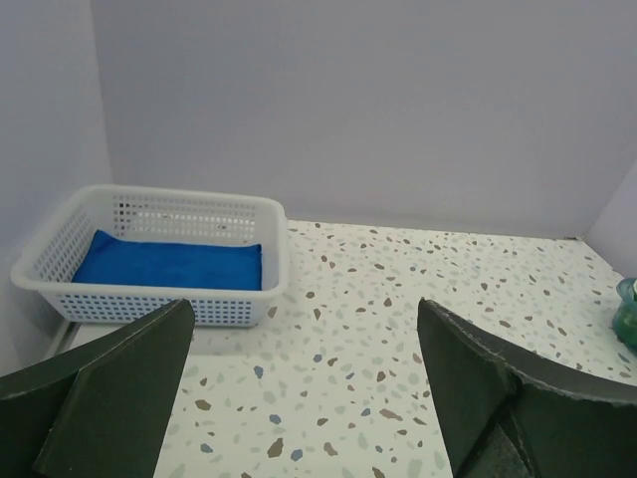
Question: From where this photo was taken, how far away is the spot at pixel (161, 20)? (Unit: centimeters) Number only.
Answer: 65.5

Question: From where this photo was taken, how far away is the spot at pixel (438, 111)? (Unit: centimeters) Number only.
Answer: 80.7

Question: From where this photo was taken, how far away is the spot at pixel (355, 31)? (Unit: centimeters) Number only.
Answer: 70.2

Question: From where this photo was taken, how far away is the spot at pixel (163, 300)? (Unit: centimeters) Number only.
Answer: 50.0

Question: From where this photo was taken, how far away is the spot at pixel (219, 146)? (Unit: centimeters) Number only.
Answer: 79.6

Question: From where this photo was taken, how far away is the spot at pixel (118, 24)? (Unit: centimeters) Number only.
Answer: 65.2

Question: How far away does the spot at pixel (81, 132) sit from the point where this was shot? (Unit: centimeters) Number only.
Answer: 64.7

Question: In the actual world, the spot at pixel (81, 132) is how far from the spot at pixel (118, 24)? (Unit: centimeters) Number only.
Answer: 19.6

